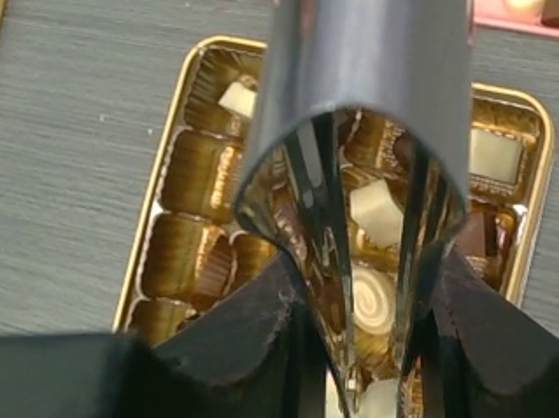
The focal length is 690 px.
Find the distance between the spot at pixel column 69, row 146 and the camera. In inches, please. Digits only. 17.2
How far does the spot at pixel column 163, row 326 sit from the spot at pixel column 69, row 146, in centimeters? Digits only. 13.7
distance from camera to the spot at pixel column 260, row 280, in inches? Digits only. 4.3
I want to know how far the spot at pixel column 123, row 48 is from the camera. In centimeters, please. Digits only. 42.7
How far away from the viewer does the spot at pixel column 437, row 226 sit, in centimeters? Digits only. 7.9
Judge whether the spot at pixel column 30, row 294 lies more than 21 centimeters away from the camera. yes
